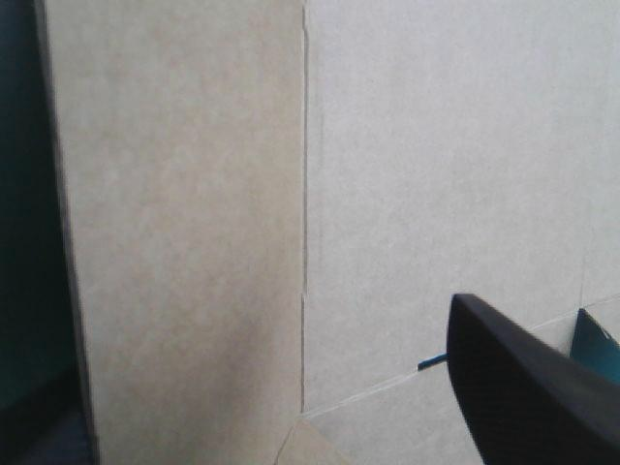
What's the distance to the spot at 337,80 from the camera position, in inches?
About 6.8 in from the camera.
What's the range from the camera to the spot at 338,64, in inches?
Roughly 6.7 in from the viewpoint.
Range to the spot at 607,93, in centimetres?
Roughly 26.0 cm.
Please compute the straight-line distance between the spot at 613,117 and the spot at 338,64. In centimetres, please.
Looks like 18.6 cm.
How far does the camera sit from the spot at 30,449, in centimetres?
About 6.3 cm.
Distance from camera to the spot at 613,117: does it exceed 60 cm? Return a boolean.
False
